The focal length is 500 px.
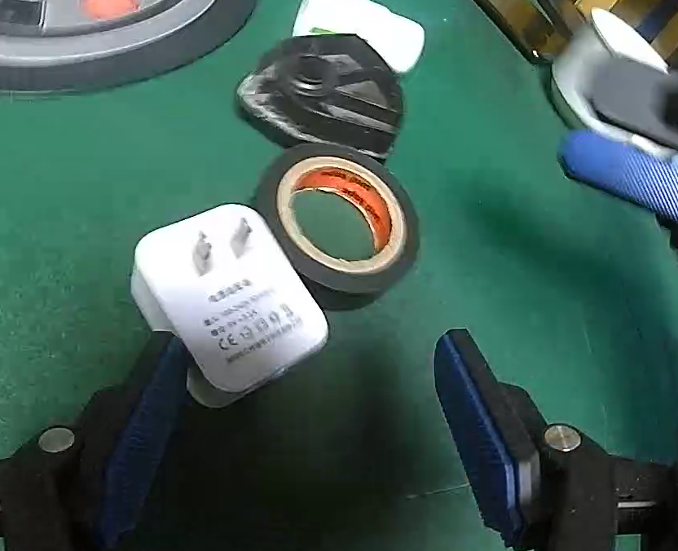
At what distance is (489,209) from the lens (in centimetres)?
23.5

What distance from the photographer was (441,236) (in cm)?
21.3

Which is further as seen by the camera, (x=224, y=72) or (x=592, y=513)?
(x=224, y=72)

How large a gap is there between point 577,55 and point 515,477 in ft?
0.957

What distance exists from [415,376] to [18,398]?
13.1 cm

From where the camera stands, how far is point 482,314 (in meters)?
0.203

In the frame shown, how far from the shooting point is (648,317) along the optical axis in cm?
25.2

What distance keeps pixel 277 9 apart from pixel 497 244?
16.9 cm

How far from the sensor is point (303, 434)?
15.2 cm

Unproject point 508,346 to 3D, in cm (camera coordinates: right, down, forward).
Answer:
(7.1, 3.1, 20.1)

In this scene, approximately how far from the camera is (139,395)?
87mm

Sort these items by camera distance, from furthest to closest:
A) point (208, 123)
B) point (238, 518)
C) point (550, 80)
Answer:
point (550, 80) > point (208, 123) > point (238, 518)

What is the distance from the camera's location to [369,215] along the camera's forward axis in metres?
0.188

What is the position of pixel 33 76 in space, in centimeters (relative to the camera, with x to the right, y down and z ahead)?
(-12.4, -7.8, 16.5)

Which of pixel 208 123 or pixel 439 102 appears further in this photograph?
pixel 439 102

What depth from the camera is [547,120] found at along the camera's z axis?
30.0 cm

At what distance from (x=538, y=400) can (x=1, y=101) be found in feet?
0.814

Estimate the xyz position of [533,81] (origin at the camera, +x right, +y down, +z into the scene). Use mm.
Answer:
(140, -133, 320)

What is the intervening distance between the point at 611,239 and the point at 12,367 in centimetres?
30.2

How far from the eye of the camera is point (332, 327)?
17.3 cm

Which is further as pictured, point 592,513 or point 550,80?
point 550,80

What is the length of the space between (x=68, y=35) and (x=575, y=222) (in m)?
0.278

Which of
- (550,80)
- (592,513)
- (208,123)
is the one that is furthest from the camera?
(550,80)
